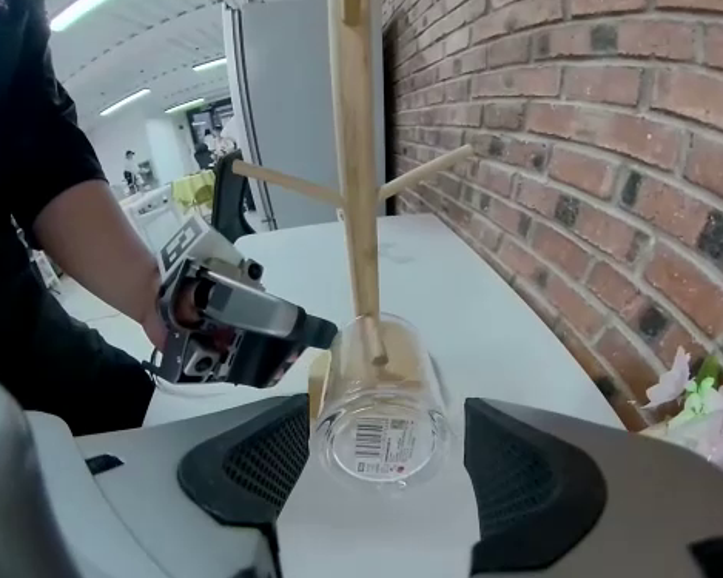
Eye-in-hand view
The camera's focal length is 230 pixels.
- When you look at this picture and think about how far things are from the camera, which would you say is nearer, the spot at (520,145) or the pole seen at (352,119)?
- The pole seen at (352,119).
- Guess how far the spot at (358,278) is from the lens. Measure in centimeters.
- 16.4 cm.
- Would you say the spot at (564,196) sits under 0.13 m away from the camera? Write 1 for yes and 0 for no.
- 0
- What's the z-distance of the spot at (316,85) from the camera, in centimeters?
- 67.8 cm.
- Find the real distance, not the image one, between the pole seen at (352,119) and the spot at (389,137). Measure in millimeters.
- 1094 mm.
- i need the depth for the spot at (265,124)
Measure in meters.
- 0.726 m.
